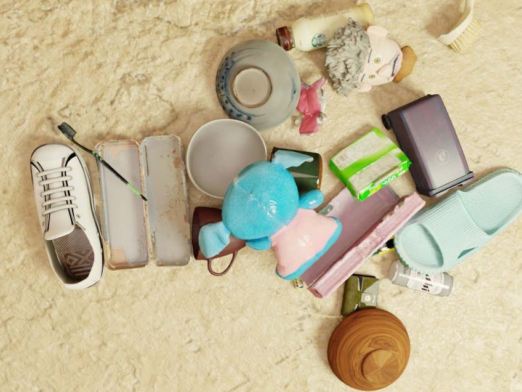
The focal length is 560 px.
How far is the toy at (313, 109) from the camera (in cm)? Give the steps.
Edge pixels: (315, 81), (312, 135)
Physical size ≈ 9.1 cm
Size in the image = √((315 - 312)² + (135 - 81)²) = 54 px
Distance = focal length · physical size / size in the image = 560 · 9.1 / 54 = 94.4 cm
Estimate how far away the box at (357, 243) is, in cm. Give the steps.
Edge pixels: (312, 294), (417, 193)
Physical size ≈ 24.1 cm
Size in the image = √((417 - 312)² + (294 - 193)²) = 146 px
Distance = focal length · physical size / size in the image = 560 · 24.1 / 146 = 92.4 cm
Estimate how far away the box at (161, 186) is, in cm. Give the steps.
Edge pixels: (143, 138), (142, 267)
Physical size ≈ 21.2 cm
Size in the image = √((143 - 142)² + (267 - 138)²) = 129 px
Distance = focal length · physical size / size in the image = 560 · 21.2 / 129 = 92.0 cm
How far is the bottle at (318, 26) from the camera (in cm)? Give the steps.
Edge pixels: (276, 41), (373, 17)
Physical size ≈ 16.8 cm
Size in the image = √((373 - 276)² + (41 - 17)²) = 100 px
Distance = focal length · physical size / size in the image = 560 · 16.8 / 100 = 94.1 cm
